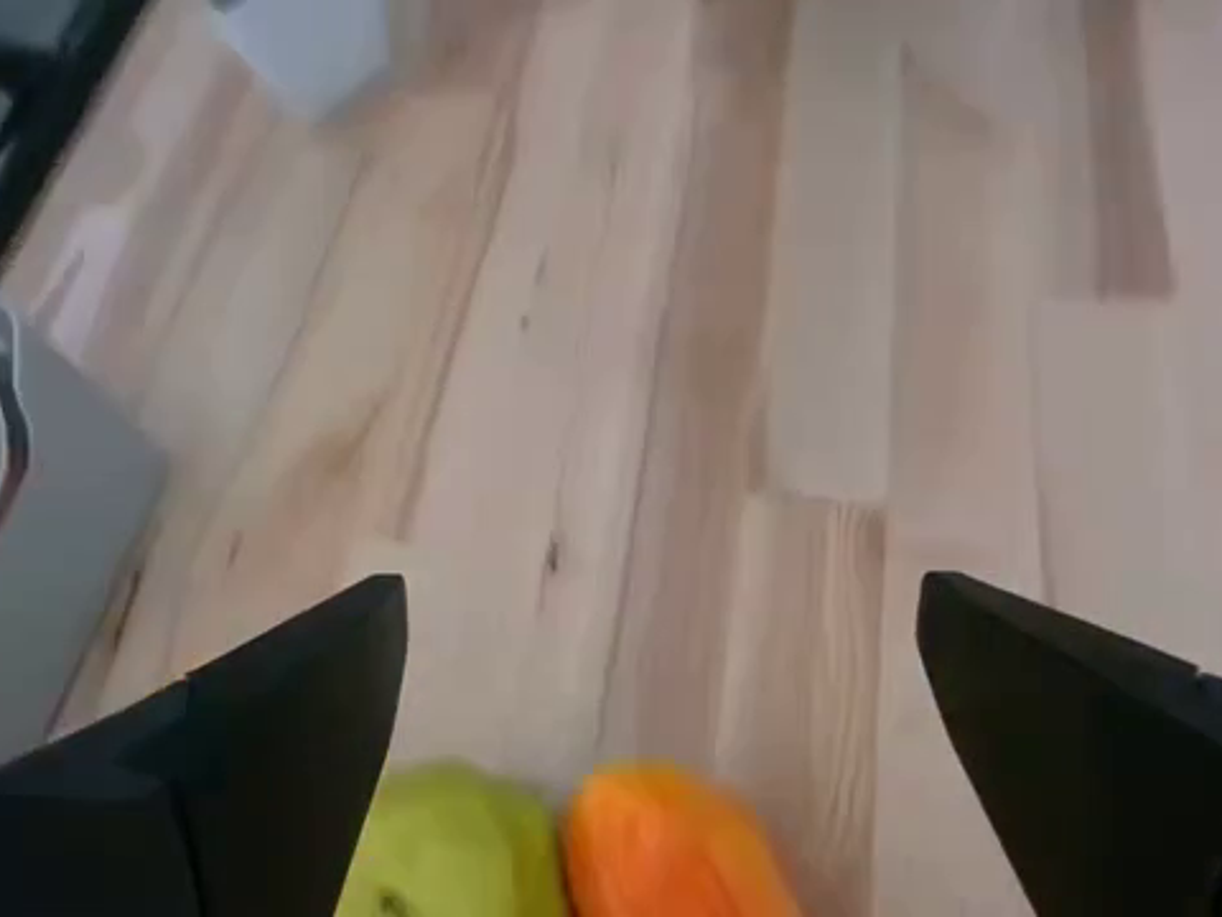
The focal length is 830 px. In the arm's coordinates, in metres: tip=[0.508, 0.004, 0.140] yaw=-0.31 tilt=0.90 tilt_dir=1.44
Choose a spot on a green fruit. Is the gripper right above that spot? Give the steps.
Green fruit: at (446, 841)
Going straight down, the gripper lands at: (749, 789)
Offset right in the picture: about -0.064 m
Offset up in the picture: about -0.019 m
Picture right, in the arm's axes = (cos(yaw), sin(yaw)) = (cos(-0.31), sin(-0.31)) = (0.952, -0.305)
Picture up, in the arm's axes = (-sin(yaw), cos(yaw)) = (0.305, 0.952)
Move = offset right * picture right + offset up * picture up = -0.064 * (0.952, -0.305) + (-0.019) * (0.305, 0.952) = (-0.067, 0.001) m
New position = tip + move = (0.508, 0.004) + (-0.067, 0.001) = (0.441, 0.005) m
Length of the move = sqrt((-0.067)^2 + 0.001^2) = 0.067 m
Lined up (within 0.02 m)? 0.067 >= 0.02, so no
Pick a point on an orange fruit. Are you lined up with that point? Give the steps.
Orange fruit: at (668, 841)
Going straight down, the gripper lands at: (749, 789)
Offset right in the picture: about -0.016 m
Offset up in the picture: about -0.018 m
Picture right, in the arm's axes = (cos(yaw), sin(yaw)) = (cos(-0.31), sin(-0.31)) = (0.952, -0.305)
Picture up, in the arm's axes = (-sin(yaw), cos(yaw)) = (0.305, 0.952)
Move = offset right * picture right + offset up * picture up = -0.016 * (0.952, -0.305) + (-0.018) * (0.305, 0.952) = (-0.021, -0.012) m
New position = tip + move = (0.508, 0.004) + (-0.021, -0.012) = (0.487, -0.008) m
Length of the move = sqrt((-0.021)^2 + (-0.012)^2) = 0.024 m
Lined up (within 0.02 m)? 0.024 >= 0.02, so no
